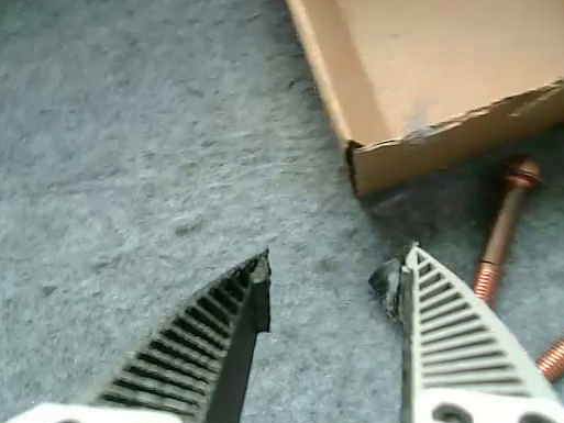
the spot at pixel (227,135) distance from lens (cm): 24.4
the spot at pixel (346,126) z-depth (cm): 17.1
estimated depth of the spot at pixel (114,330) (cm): 22.3
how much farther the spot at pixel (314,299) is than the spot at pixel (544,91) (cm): 4.0
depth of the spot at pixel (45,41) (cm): 29.2
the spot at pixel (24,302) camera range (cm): 23.7
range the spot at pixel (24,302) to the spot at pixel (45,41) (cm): 15.3
